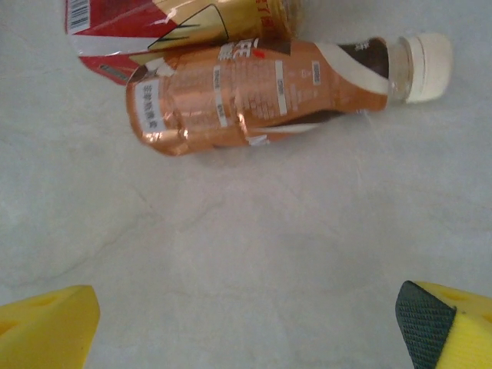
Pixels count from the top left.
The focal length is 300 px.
For alignment with the white cap near 429,68, what lateral step should the arm take? Round it. Don't use digits.
Answer: right nine centimetres
Compute the up-down displacement of the white cap near 429,68 from the gripper's pointing axis in the gripper's own frame. Round it. Don't use digits.
Answer: up six centimetres
Quick check: fingertips to the white cap near 429,68, along the approach axis, how far? Round it. Don't use digits.
Answer: eight centimetres
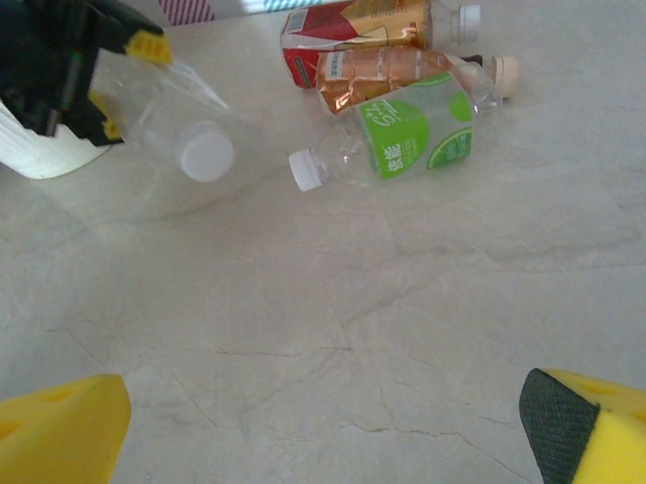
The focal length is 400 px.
For alignment with the red-labelled bottle near 343,25, what lateral step should the arm take? Round it. Don't use digits.
Answer: right two centimetres
Compute the up-down displacement of the green-labelled bottle near 414,131 from the gripper's pointing axis in the gripper's own frame. Round it. Don't use digits.
Answer: up two centimetres
Quick check: fingertips to the red-labelled bottle near 343,25, along the approach axis, how far? Round it. Don't use digits.
Answer: thirty-four centimetres
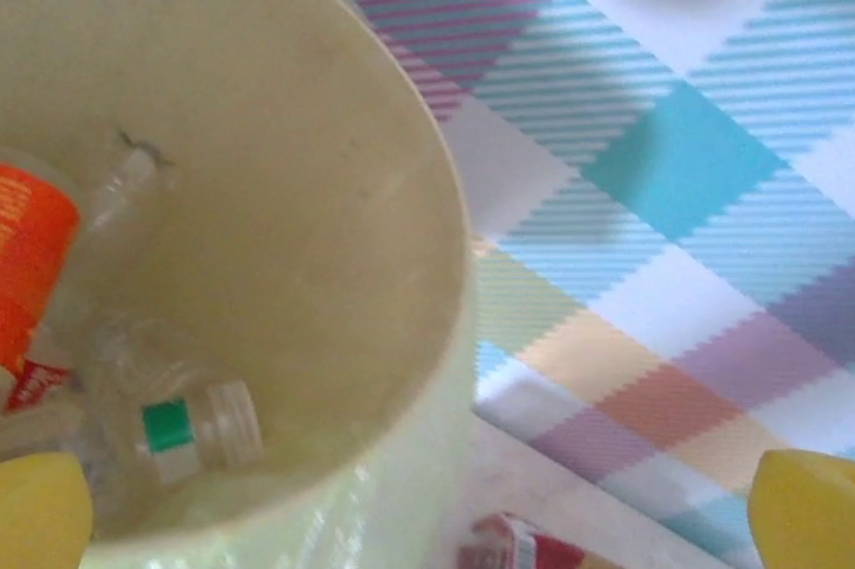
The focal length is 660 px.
For alignment with the bin near 305,169, what lateral step should the arm take? Round it. Don't use digits.
Answer: left five centimetres
Quick check: fingertips to the bin near 305,169, along the approach axis, how far? Round it. Don't use digits.
Answer: twenty-four centimetres
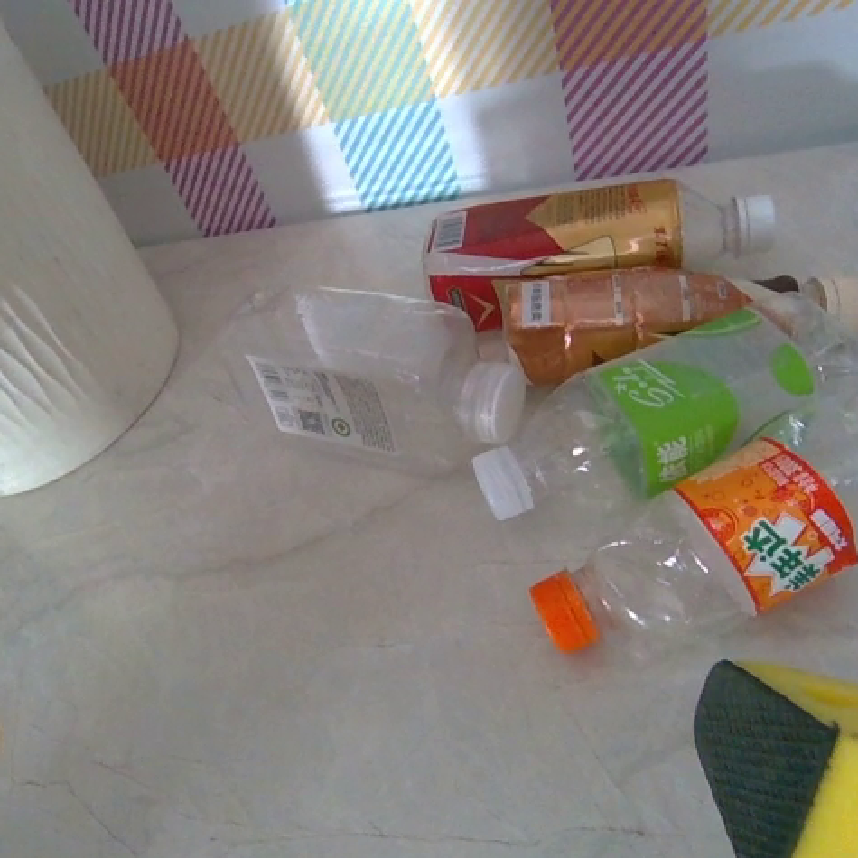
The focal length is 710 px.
For alignment with the orange-capped bottle near 705,551, what lateral step should the arm take? Round it. Don't use digits.
Answer: right thirteen centimetres
Quick check: fingertips to the orange-capped bottle near 705,551, along the approach axis, how far? Round it. Don't use digits.
Answer: fourteen centimetres
